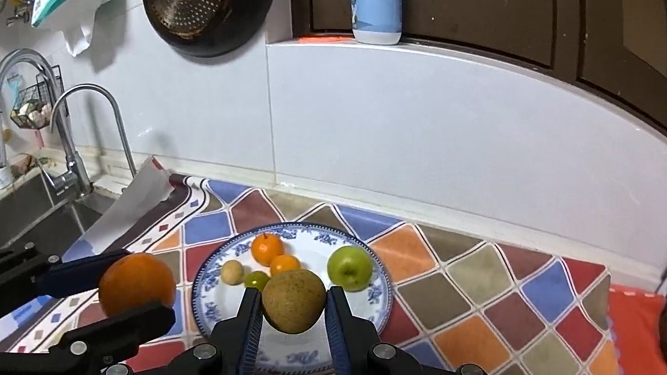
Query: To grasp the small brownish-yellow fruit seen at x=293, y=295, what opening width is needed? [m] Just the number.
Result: 0.025
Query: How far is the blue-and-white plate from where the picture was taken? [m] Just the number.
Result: 0.250
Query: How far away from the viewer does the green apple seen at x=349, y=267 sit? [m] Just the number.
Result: 0.298
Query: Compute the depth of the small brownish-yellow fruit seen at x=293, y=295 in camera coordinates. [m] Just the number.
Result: 0.109
